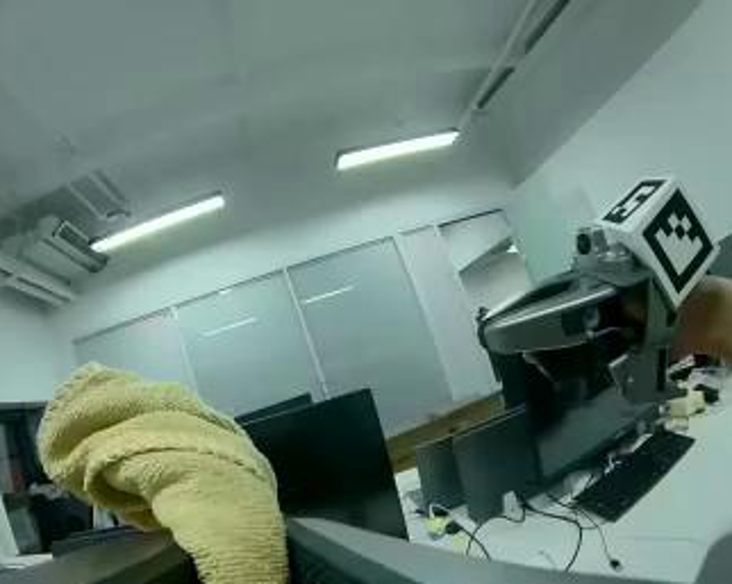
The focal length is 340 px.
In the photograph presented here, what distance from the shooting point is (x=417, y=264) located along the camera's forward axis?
3.714 metres

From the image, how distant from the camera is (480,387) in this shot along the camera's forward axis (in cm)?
354.6

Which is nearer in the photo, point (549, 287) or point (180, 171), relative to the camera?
point (549, 287)

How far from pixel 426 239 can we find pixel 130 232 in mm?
2878

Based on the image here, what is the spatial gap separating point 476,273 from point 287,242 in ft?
6.599

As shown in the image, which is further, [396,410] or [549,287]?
[396,410]

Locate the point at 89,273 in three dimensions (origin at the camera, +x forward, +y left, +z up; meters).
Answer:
(2.820, 2.811, 0.310)

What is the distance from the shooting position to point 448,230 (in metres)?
3.936

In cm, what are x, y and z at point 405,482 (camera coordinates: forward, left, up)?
(127.9, -19.7, -74.0)

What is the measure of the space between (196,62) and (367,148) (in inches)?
58.28

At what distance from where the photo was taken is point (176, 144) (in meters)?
2.768

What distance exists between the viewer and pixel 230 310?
10.189ft

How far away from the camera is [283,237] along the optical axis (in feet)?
11.260

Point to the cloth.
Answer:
[192, 489]

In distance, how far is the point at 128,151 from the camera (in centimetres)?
228.6

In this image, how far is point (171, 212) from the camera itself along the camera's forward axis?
7.837 feet

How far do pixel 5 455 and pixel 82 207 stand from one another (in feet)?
8.322

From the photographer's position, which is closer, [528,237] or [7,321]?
[7,321]
